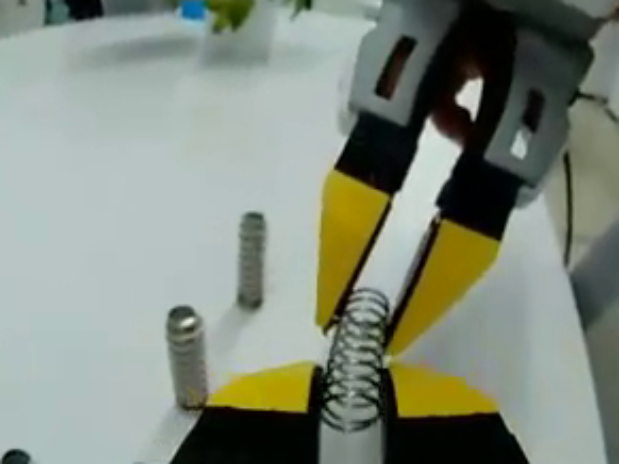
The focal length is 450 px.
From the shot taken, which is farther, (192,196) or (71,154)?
(71,154)

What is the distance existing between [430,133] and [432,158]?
0.082 metres

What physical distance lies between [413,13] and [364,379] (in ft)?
0.404

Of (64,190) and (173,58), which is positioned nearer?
(64,190)

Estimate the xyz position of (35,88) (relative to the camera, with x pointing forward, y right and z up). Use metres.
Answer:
(0.553, -0.413, 0.189)

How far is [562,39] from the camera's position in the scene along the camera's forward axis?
0.137 metres

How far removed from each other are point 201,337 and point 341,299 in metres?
0.066

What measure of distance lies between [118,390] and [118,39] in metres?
0.949

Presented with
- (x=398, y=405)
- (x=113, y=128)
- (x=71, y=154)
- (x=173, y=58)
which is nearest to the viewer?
(x=398, y=405)

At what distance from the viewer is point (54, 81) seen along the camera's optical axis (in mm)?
587

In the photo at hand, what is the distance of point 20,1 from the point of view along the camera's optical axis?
219.7 cm

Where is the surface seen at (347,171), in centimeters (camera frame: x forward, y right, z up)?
(13.8, 1.2, 1.9)

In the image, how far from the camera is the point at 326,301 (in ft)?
0.453

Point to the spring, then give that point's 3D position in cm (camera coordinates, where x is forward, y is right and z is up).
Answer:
(358, 352), at (12.6, 1.3, -3.5)

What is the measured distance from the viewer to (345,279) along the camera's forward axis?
0.137 meters

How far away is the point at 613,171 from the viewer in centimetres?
258.5

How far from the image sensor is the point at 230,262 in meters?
0.289

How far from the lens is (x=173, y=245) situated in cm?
29.7
